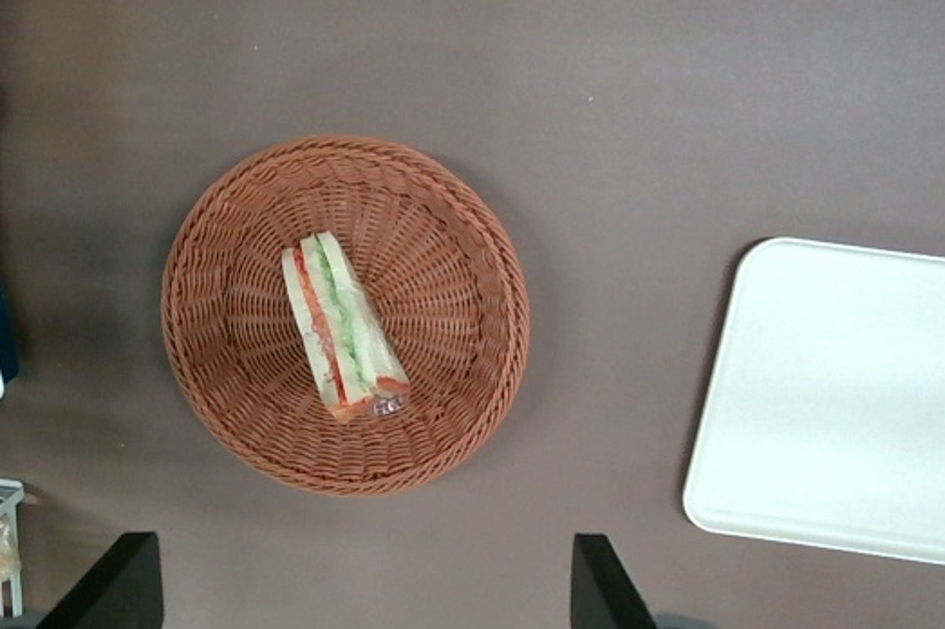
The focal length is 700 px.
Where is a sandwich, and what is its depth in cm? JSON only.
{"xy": [342, 331], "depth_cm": 51.4}
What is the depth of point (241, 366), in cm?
60.9
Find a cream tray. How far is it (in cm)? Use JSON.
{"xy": [862, 403], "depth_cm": 58.7}
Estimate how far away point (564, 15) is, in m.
0.53
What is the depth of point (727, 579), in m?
0.64
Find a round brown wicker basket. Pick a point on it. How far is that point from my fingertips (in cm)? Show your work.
Where the fingertips would meet: at (372, 545), depth ≈ 16.3 cm
Round brown wicker basket: at (228, 221), depth ≈ 55.8 cm
Ahead = object depth − fingertip depth = 55.8 − 16.3 = 39.5 cm
Right of the fingertips ≈ -14.4 cm
Down from the fingertips ≈ -13.1 cm
Straight-line distance = √(ahead² + right² + down²) = √(39.5² + (-14.4)² + (-13.1)²) = 44.0 cm
